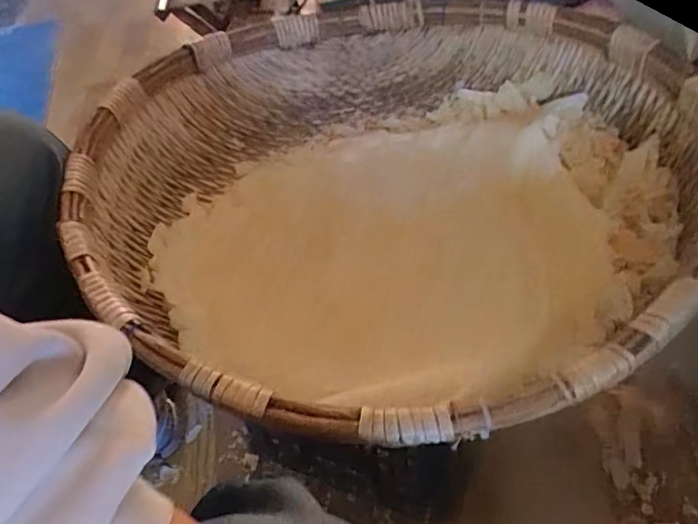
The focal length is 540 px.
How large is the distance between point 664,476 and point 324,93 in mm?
772

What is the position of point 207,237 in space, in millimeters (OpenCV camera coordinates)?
(-193, -34, 743)

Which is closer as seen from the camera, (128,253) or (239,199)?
(128,253)

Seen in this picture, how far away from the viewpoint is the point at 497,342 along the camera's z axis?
61.7 centimetres

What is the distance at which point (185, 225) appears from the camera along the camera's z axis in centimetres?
75.1

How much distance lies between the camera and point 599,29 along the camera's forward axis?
0.67 metres

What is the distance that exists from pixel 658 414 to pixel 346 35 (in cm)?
74.9

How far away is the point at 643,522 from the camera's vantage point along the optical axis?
2.235 feet

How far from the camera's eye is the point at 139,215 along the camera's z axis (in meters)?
0.71

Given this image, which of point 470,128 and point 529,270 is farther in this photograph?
point 470,128

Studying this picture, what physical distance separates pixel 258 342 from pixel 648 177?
493 millimetres

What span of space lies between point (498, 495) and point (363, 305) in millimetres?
328

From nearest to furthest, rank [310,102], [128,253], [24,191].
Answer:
1. [24,191]
2. [128,253]
3. [310,102]

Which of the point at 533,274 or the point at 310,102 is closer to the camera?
the point at 533,274

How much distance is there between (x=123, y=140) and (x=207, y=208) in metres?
0.14

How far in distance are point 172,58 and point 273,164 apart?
0.21 metres

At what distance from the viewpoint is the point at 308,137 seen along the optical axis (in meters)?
0.93

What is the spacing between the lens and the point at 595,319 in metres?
0.55

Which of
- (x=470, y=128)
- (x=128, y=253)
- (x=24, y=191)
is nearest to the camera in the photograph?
(x=24, y=191)

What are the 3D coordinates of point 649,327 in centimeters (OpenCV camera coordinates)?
(22.1, 4.8, 39.0)

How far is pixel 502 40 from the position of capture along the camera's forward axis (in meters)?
0.81

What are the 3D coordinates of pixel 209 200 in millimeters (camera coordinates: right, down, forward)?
(-203, -90, 795)

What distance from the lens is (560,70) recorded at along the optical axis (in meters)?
0.76
